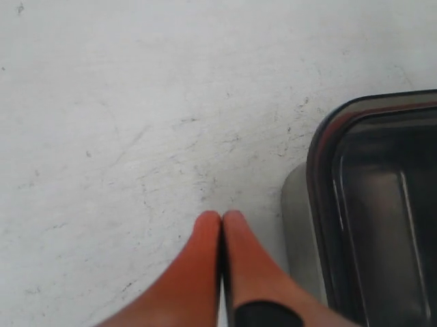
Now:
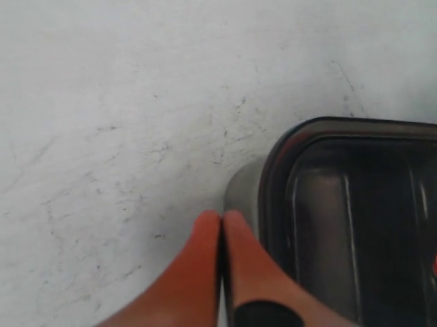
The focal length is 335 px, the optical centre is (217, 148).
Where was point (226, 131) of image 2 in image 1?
[289, 127]
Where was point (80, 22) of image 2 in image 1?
[170, 32]
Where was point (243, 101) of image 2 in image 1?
[306, 101]
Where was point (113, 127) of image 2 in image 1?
[193, 119]
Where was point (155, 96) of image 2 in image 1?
[228, 94]
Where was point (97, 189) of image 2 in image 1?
[180, 170]
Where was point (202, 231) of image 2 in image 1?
on the gripper
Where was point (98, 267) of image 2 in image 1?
[179, 236]
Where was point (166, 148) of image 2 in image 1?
[236, 139]
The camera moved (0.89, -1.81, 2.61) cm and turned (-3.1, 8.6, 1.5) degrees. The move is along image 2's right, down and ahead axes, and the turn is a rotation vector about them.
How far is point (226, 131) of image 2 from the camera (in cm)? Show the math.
Match in image 1: (289, 127)
Lens distortion: small
With the camera's turn undone = (289, 127) rotated by (3.1, -8.6, -1.5) degrees = (237, 108)
Parallax in y = 108 - 131 = -23 px
Pixels from centre = 108 - 148 = -40 px
Depth = (focal length · move down - pixels from centre · move ahead) / parallax = (335 · (-1.81) - (-40) · 2.61) / (-23) = (-606.35 - (-104.4)) / (-23) = -501.95 / (-23) = 21.8 cm
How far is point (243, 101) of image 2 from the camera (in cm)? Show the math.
Match in image 1: (306, 101)
Lens distortion: small
With the camera's turn undone = (306, 101) rotated by (3.1, -8.6, -1.5) degrees = (253, 82)
Parallax in y = 82 - 101 = -19 px
Pixels from centre = 82 - 148 = -66 px
Depth = (focal length · move down - pixels from centre · move ahead) / parallax = (335 · (-1.81) - (-66) · 2.61) / (-19) = (-606.35 - (-172.26)) / (-19) = -434.09 / (-19) = 22.8 cm
